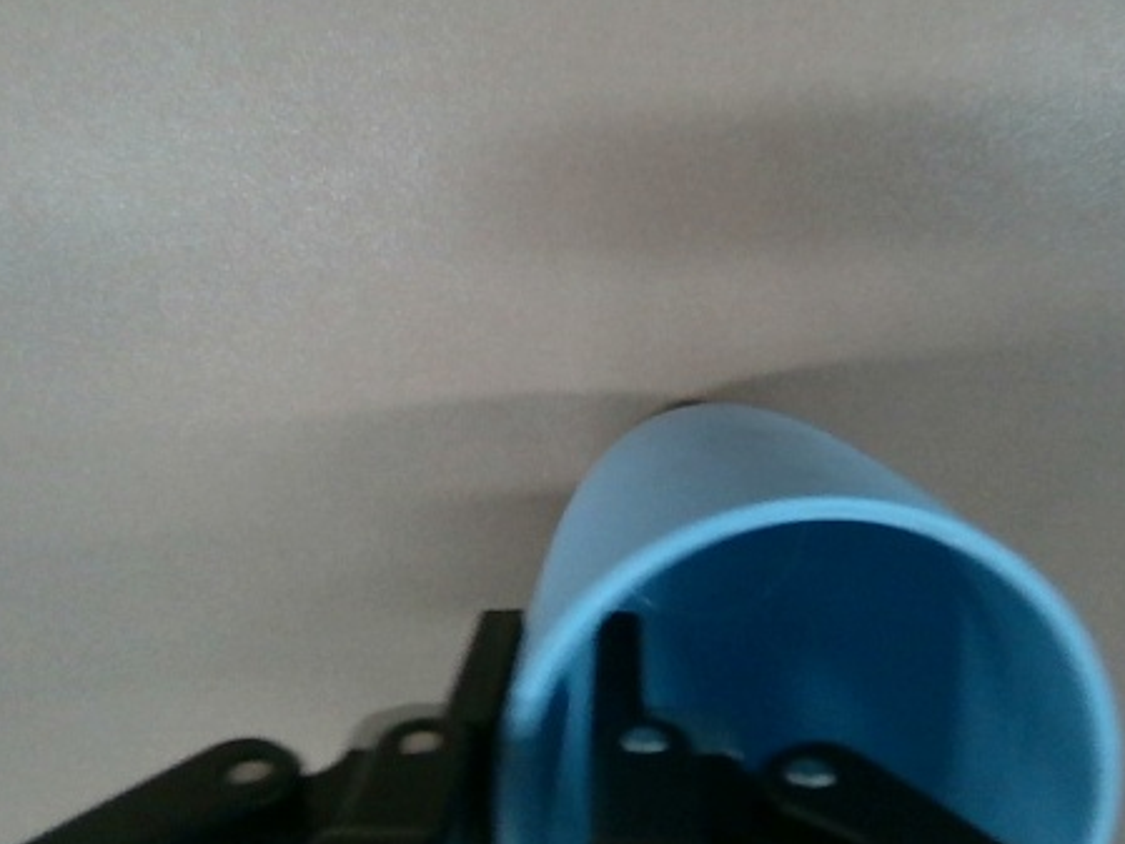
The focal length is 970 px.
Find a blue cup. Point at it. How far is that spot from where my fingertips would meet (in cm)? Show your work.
Where the fingertips would meet: pixel (558, 708), depth ≈ 16.4 cm
Blue cup: pixel (815, 604), depth ≈ 19.6 cm
Ahead = object depth − fingertip depth = 19.6 − 16.4 = 3.2 cm
Right of the fingertips ≈ 5.0 cm
Down from the fingertips ≈ -0.9 cm
Straight-line distance = √(ahead² + right² + down²) = √(3.2² + 5.0² + (-0.9)²) = 6.0 cm
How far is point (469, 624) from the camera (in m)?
0.214
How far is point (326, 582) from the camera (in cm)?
21.1
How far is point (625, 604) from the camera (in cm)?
20.4
